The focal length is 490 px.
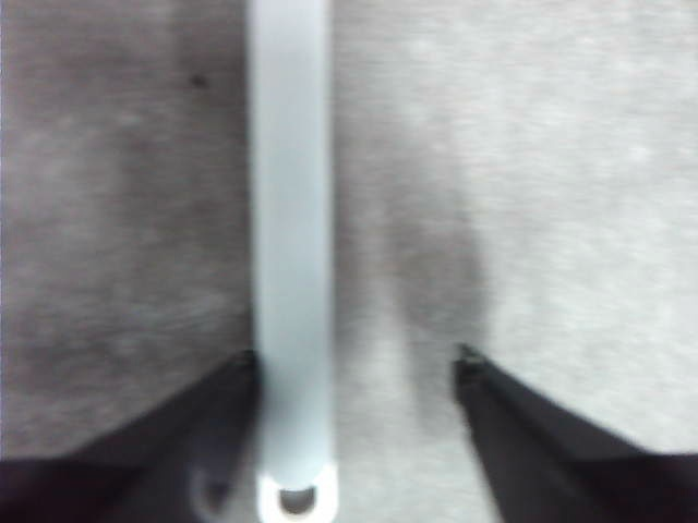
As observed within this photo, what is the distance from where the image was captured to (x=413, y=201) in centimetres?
15.0

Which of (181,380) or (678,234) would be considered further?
(678,234)

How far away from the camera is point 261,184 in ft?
0.385

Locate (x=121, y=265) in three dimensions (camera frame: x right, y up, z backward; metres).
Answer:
(-0.059, -0.001, -0.124)

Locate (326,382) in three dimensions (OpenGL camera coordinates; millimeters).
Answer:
(-8, -30, -122)

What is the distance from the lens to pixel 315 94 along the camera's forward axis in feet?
0.393

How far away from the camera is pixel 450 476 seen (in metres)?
0.147

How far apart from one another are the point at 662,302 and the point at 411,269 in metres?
0.098

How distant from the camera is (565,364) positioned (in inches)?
6.39

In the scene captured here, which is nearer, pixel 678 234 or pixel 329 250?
pixel 329 250

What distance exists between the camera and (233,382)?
108 millimetres

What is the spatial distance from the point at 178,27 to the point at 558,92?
0.402 ft

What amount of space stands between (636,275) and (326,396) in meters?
0.121

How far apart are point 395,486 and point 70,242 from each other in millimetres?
108

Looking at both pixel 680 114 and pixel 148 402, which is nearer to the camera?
pixel 148 402

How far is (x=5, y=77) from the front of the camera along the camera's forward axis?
0.120m

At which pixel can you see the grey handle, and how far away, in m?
(289, 251), 0.118 m

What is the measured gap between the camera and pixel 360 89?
14.8 centimetres
